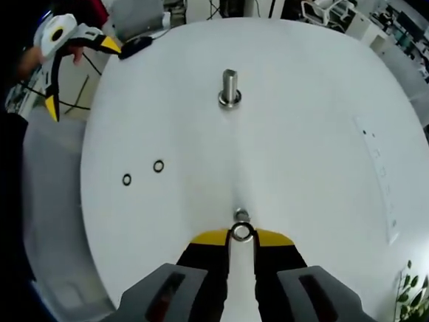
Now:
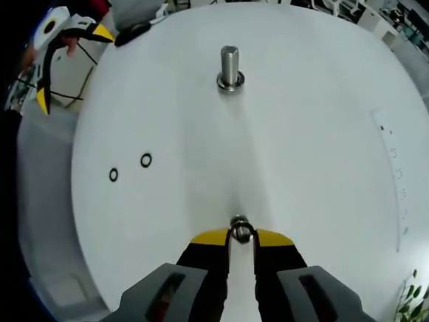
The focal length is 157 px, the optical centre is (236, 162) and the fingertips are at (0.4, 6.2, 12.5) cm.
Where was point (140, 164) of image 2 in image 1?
[153, 170]
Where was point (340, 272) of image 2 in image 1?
[337, 269]
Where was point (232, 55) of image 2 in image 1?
[232, 77]
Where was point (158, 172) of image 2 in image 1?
[166, 178]
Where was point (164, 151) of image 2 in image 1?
[170, 158]
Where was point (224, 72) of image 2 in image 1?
[224, 90]
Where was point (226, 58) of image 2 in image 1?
[227, 80]
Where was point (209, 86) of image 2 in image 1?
[210, 102]
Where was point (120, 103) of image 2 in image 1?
[128, 114]
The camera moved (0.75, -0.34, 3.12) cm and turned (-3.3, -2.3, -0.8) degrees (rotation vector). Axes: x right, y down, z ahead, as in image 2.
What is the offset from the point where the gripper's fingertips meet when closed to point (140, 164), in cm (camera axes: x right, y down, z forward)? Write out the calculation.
Same point in image 1: (153, 170)
Lens distortion: too large to triangulate
Depth: about 17.2 cm
Right of the camera: about -12.1 cm
Down from the camera: about 0.3 cm
From the fingertips = (right, down, depth) - fingertips = (-12.1, 0.3, 17.2) - (0.4, 6.2, 12.5) = (-12.5, -5.9, 4.7) cm
Between the fingers? no
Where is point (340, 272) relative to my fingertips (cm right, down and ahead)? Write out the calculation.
Same point in image 1: (337, 269)
Lens distortion: too large to triangulate
Depth: about 14.0 cm
Right of the camera: about 14.5 cm
Down from the camera: about 15.4 cm
From the fingertips = (right, down, depth) - fingertips = (14.5, 15.4, 14.0) - (0.4, 6.2, 12.5) = (14.1, 9.2, 1.5) cm
Between the fingers? no
